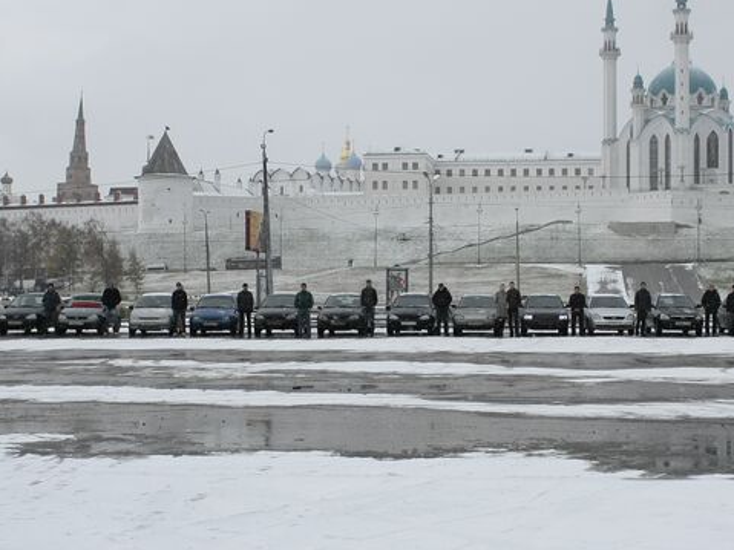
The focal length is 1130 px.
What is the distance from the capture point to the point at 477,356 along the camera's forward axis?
2596 centimetres

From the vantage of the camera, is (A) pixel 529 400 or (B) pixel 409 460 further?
(A) pixel 529 400

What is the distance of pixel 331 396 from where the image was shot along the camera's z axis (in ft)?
54.0

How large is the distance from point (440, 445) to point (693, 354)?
16.5 m

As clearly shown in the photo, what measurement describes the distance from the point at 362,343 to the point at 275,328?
7.92 m

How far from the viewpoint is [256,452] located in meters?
10.7

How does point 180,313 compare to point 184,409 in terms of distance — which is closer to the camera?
point 184,409

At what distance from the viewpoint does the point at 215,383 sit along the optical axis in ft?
61.1

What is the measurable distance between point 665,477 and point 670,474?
182 millimetres

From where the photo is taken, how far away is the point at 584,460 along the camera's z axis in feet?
33.4

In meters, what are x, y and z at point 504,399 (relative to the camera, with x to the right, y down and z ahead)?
(1.94, 1.75, 15.86)

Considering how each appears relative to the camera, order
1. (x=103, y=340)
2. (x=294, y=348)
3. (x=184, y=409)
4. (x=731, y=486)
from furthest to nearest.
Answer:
(x=103, y=340)
(x=294, y=348)
(x=184, y=409)
(x=731, y=486)

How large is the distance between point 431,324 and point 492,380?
17470mm

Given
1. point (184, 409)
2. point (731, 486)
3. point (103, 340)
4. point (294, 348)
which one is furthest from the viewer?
point (103, 340)

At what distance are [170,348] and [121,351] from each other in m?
1.49

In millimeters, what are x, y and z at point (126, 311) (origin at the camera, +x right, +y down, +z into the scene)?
(-9815, 1530, 46577)

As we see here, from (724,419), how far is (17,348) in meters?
21.6

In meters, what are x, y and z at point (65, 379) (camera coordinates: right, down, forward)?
(-5.23, 1.82, 19.73)

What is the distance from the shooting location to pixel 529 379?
1933cm

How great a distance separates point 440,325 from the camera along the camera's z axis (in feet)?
121

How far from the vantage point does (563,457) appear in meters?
10.4

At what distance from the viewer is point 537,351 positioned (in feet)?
90.6

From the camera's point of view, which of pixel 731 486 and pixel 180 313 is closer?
pixel 731 486
